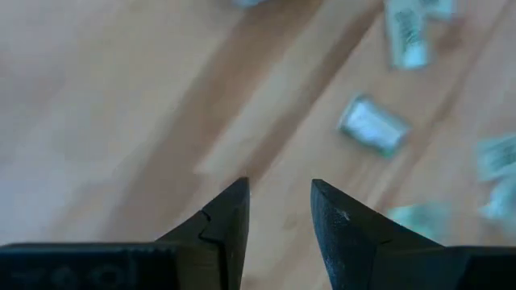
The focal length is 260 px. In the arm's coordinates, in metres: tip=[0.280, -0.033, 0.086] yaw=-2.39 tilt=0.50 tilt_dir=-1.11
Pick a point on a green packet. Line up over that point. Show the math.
Green packet: pixel (376, 128)
Spot straight below the gripper: (255, 187)
Error right in the image ≈ 0.099 m
Error up in the image ≈ 0.047 m
Image right, in the arm's axes = (cos(yaw), sin(yaw)) = (cos(-2.39), sin(-2.39)) = (-0.731, -0.683)
Image up, in the arm's axes = (-sin(yaw), cos(yaw)) = (0.683, -0.731)
Move = error right × image right + error up × image up = 0.099 × (-0.731, -0.683) + 0.047 × (0.683, -0.731) = (-0.040, -0.102) m
Goal = tip + move = (0.280, -0.033) + (-0.040, -0.102) = (0.240, -0.135) m
Distance to move = √((-0.040)² + (-0.102)²) = 0.110 m
Lined up already (within 0.02 m)? 0.110 ≥ 0.02, so no
